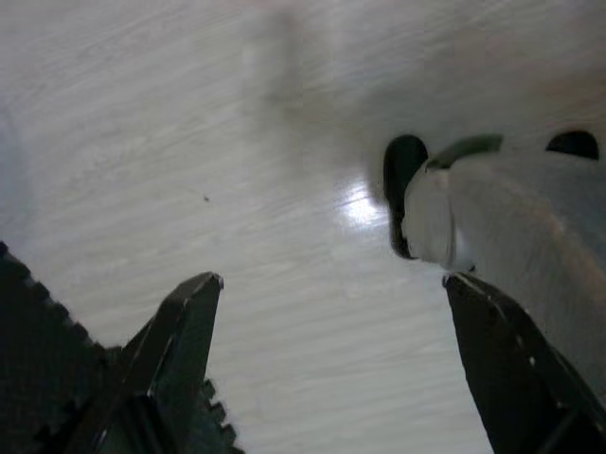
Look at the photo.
Depth of the pale wood floor at column 188, row 142 from the viewer?
Answer:
Around 60.7 cm
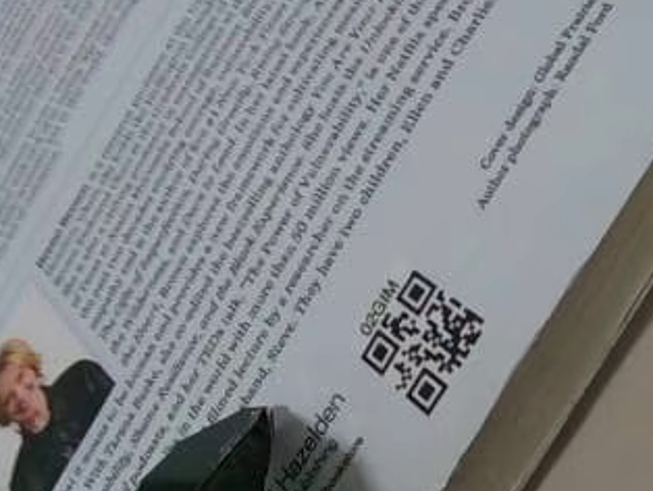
Depth of point column 602, row 437 from the viewer?
Answer:
Around 11.0 cm
